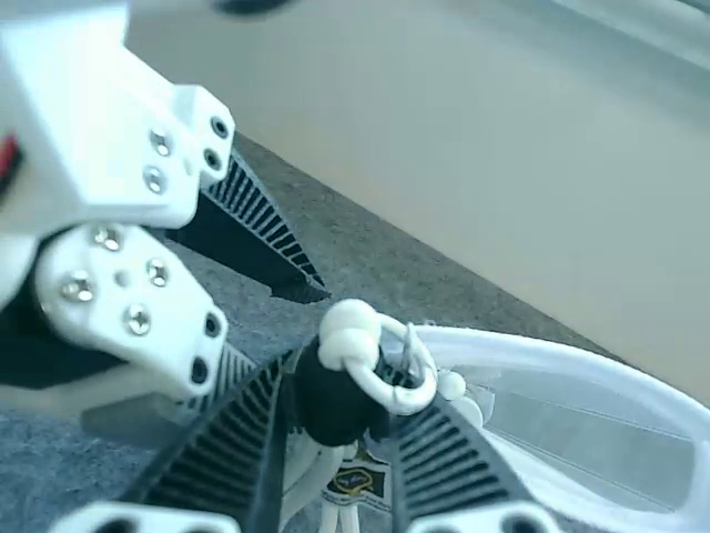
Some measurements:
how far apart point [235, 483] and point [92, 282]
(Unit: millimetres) That's roughly 40 mm.
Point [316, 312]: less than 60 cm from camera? Yes
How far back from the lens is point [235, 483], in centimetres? It's 8.4 cm away.
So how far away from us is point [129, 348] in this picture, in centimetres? Approximately 8.4 cm.
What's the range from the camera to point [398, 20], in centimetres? Approximately 44.5 cm.
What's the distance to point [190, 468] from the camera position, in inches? About 3.2 in from the camera.
